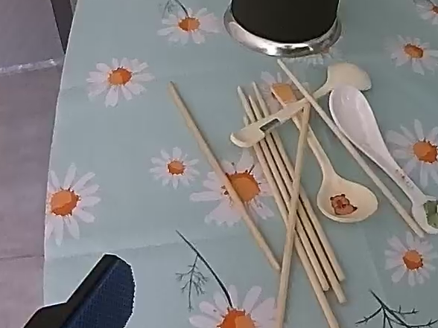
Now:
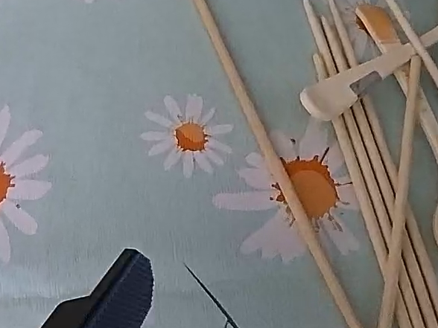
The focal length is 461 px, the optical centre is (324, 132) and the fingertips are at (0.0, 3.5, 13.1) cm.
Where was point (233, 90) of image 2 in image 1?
[197, 141]
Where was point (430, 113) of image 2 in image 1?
[314, 137]
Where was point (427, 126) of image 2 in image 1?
[311, 144]
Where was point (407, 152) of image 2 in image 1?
[300, 160]
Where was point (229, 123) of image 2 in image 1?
[196, 158]
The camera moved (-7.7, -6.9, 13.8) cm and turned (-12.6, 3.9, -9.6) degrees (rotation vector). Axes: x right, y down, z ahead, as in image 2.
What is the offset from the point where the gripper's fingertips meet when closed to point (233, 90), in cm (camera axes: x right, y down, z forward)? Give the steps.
Match in image 1: (197, 141)
Lens distortion: small
Without the rotation = (197, 141) rotated by (12.6, -3.9, 9.6) degrees = (168, 13)
Shift in y = 13 - 90 = -77 px
Pixels from centre = 13 - 132 = -119 px
Depth = (focal length · move down - pixels from centre · move ahead) / shift = (461 · (-6.9) - (-119) · 13.8) / (-77) = (-3180.9 - (-1642.2)) / (-77) = -1538.7 / (-77) = 20.0 cm
Right of the camera = (x - centre x) · depth / focal length = (233 - 324) · 20.0 / 461 = -3.9 cm
Down from the camera = (y - centre y) · depth / focal length = (90 - 132) · 20.0 / 461 = -1.8 cm
Offset = (right, down, depth) - fingertips = (-3.9, -1.8, 20.0) - (0.0, 3.5, 13.1) = (-3.9, -5.3, 6.9) cm
Between the fingers? no
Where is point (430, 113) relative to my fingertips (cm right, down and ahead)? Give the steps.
Match in image 1: (314, 137)
Lens distortion: small
Without the rotation = (314, 137) rotated by (12.6, -3.9, 9.6) degrees = (290, 30)
Shift in x = 290 - 430 = -140 px
Pixels from centre = 290 - 324 = -34 px
Depth = (focal length · move right - pixels from centre · move ahead) / shift = (461 · (-7.7) - (-34) · 13.8) / (-140) = (-3549.7 - (-469.2)) / (-140) = -3080.5 / (-140) = 22.0 cm
Right of the camera = (x - centre x) · depth / focal length = (430 - 324) · 22.0 / 461 = 5.1 cm
Down from the camera = (y - centre y) · depth / focal length = (113 - 132) · 22.0 / 461 = -0.9 cm
Offset = (right, down, depth) - fingertips = (5.1, -0.9, 22.0) - (0.0, 3.5, 13.1) = (5.1, -4.4, 8.9) cm
Between the fingers? no
